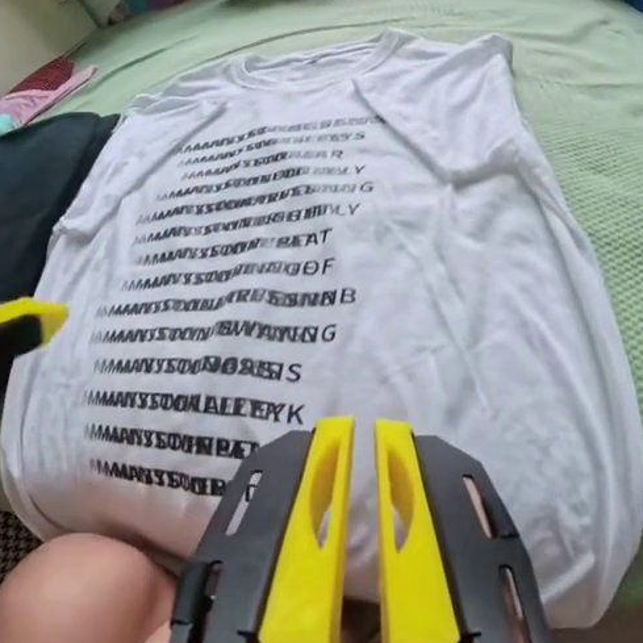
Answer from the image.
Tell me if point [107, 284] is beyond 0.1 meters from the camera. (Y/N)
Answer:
Y.
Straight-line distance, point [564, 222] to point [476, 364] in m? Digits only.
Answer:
0.138
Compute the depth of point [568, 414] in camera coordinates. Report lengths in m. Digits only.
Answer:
0.184
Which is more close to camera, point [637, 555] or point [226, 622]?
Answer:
point [226, 622]
